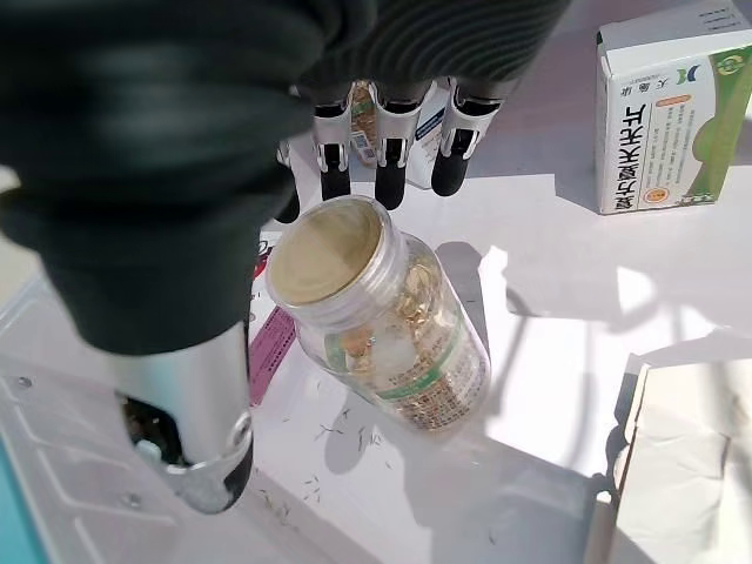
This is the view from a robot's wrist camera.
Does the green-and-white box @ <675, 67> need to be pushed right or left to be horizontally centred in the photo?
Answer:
Left.
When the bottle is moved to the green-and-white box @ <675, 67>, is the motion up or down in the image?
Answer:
Up.
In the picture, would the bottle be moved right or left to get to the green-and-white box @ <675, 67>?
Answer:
Right.
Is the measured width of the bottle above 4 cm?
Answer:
Yes.
